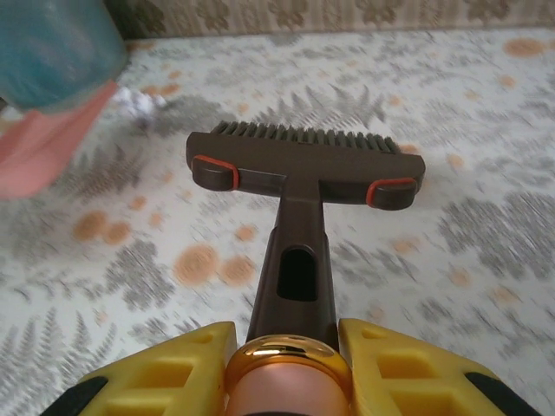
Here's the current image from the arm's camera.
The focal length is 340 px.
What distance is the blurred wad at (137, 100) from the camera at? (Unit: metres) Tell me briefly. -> Depth: 0.435 m.
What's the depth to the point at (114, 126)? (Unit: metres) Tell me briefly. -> 0.473 m from the camera.
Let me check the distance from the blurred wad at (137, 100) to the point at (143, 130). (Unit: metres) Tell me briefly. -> roughly 0.038 m
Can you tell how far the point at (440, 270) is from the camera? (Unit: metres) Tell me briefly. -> Around 0.257 m.
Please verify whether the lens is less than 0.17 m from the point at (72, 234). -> No.
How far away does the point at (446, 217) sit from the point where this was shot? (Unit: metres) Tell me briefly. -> I'd estimate 0.281 m.
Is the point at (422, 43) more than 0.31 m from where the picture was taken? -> Yes.
